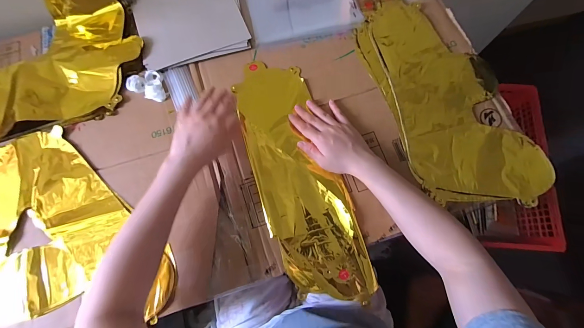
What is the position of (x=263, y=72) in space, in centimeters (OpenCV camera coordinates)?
(-5.2, -16.8, 50.2)

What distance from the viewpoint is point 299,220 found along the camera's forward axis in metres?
0.434

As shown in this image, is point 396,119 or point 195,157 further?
point 396,119

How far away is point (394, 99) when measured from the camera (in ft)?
1.591

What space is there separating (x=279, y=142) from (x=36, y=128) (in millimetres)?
421

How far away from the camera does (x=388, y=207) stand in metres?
0.416

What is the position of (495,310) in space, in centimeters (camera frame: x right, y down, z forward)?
(23.0, 16.5, 30.7)

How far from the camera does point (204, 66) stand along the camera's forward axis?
1.675ft

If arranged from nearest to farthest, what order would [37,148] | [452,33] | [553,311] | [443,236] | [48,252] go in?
[443,236], [48,252], [37,148], [452,33], [553,311]

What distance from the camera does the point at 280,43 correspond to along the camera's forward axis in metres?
0.520

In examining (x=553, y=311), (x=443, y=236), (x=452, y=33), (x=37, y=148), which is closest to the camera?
(x=443, y=236)

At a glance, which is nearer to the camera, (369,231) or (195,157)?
(195,157)

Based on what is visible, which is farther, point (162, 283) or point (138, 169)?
point (138, 169)

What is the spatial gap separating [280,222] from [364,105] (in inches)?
9.94

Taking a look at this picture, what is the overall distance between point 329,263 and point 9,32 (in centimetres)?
123.1

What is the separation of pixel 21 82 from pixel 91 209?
0.269m

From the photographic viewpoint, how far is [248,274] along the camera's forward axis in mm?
426

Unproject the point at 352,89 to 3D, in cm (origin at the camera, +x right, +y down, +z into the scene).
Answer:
(11.0, -13.6, 49.8)

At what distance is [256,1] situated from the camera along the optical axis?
2.123 ft

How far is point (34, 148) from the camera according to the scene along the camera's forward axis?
1.509 ft

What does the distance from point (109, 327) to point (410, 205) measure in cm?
39.6

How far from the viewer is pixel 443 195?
1.482 feet

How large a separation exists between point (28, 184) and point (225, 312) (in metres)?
0.403
